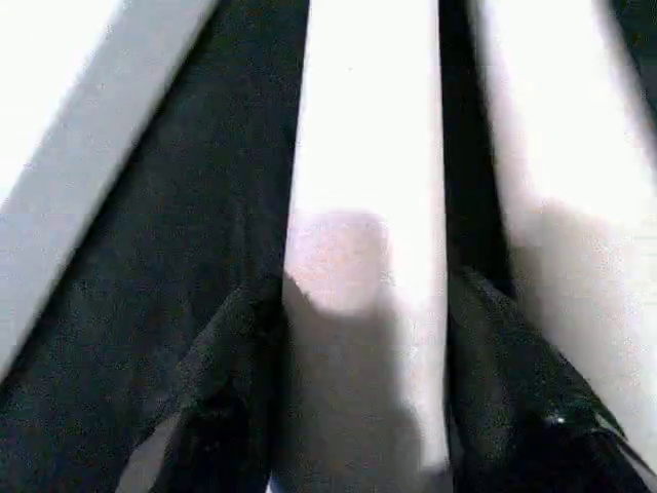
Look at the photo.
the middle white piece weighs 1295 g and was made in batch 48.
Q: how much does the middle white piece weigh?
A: 1295 g
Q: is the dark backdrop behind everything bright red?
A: no, it's black
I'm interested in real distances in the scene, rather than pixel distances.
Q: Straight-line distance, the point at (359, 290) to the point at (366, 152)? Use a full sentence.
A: The point at (359, 290) and the point at (366, 152) are 3.2cm apart.
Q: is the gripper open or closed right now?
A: open, fingers apart
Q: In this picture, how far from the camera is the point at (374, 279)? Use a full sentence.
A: Looking through the camera, the point at (374, 279) is about 8.5cm away.
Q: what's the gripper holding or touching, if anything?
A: its fingers are on either side of a long white bar, and look to be touching it.
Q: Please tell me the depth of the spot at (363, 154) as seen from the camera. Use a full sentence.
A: The depth of the spot at (363, 154) is 9.3cm.
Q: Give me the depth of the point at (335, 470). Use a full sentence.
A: The range from the camera to the point at (335, 470) is 7.6cm.
